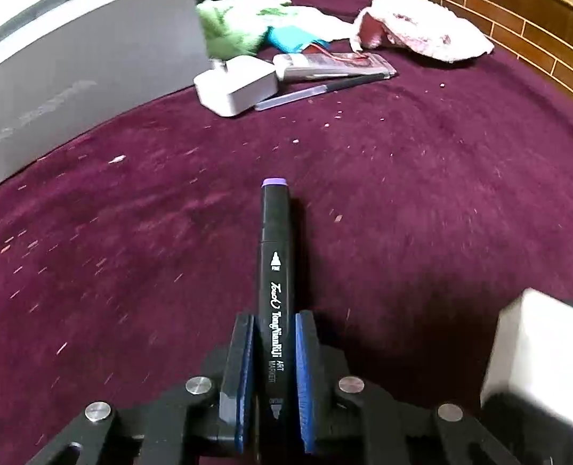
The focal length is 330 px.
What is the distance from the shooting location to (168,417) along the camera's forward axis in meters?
0.061

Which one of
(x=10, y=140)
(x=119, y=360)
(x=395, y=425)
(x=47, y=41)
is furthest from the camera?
(x=10, y=140)

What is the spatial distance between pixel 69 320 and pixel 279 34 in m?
0.283

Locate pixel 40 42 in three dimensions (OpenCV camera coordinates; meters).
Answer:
(-0.165, -0.132, 0.147)

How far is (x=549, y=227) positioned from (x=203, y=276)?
0.655ft

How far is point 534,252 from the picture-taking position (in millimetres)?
143

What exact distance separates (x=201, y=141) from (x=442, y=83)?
202 millimetres

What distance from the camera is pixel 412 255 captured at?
0.148 metres

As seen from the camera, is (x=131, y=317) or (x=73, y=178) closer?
(x=131, y=317)

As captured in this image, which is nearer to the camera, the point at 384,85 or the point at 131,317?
the point at 131,317

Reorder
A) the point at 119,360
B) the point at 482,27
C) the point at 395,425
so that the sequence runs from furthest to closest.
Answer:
the point at 482,27 → the point at 119,360 → the point at 395,425

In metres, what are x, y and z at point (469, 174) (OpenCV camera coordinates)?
(0.112, -0.036, 0.176)

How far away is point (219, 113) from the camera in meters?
0.215

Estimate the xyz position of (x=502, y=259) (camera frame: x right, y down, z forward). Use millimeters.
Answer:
(113, 13, 143)

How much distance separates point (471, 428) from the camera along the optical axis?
0.056m

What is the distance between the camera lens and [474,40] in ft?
0.833

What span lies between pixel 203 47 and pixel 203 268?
18.0 centimetres

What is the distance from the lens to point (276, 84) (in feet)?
0.730

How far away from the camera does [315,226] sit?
0.529 feet

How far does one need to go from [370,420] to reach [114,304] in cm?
13.0

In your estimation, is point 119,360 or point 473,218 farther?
point 473,218

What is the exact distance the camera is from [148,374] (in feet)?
0.401

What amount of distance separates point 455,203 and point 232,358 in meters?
0.144
